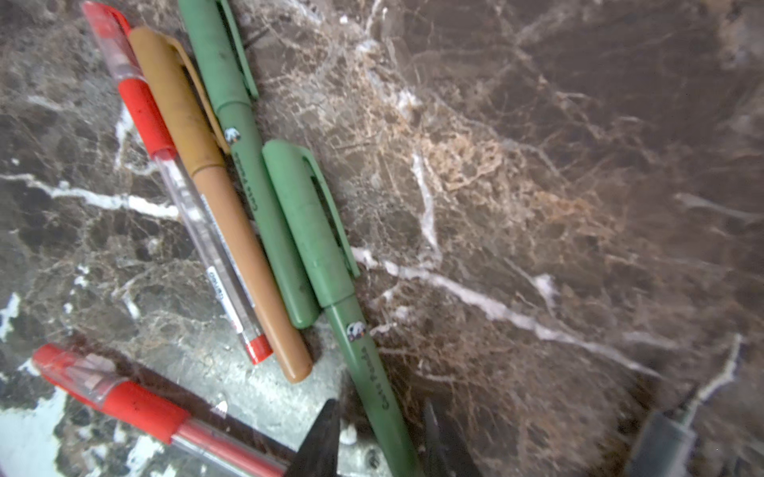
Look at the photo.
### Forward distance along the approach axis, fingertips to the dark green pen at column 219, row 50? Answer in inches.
To be level with the dark green pen at column 219, row 50, the gripper must still advance 2.1 in.

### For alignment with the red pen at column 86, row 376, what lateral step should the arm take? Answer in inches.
The left/right gap between the gripper fingers and the red pen at column 86, row 376 measures 4.7 in left.

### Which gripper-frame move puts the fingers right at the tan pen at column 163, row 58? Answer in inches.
The three-part move needed to put the fingertips on the tan pen at column 163, row 58 is 3.4 in left, 3.9 in up and 2.2 in forward.

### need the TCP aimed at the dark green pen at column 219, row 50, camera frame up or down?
Aiming the end effector at the dark green pen at column 219, row 50 requires, in the camera image, a move up.

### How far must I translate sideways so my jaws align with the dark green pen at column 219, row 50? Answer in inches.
With respect to the gripper tips, the lateral displacement of the dark green pen at column 219, row 50 is 2.5 in left.

